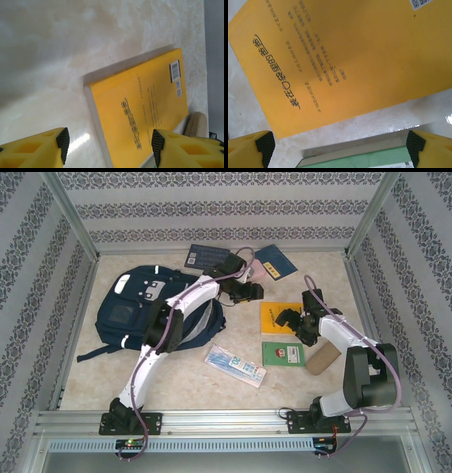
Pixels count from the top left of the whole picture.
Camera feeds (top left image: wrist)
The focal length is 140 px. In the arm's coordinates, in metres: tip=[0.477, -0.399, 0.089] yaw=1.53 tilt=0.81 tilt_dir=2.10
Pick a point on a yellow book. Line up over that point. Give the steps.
Yellow book: at (140, 105)
Where the gripper would land: (69, 115)
Offset right in the picture ≈ 0.096 m
Offset up in the picture ≈ 0.001 m
Picture right, in the arm's axes = (cos(yaw), sin(yaw)) = (cos(1.53), sin(1.53)) = (0.041, 0.999)
Picture up, in the arm's axes = (-sin(yaw), cos(yaw)) = (-0.999, 0.041)
Move = offset right × picture right + offset up × picture up = 0.096 × (0.041, 0.999) + 0.001 × (-0.999, 0.041) = (0.003, 0.096) m
Goal = tip + move = (0.477, -0.399) + (0.003, 0.096) = (0.480, -0.303) m
Distance to move = √(0.003² + 0.096²) = 0.096 m
Lined up to begin with (within 0.02 m)? 0.096 ≥ 0.02, so no
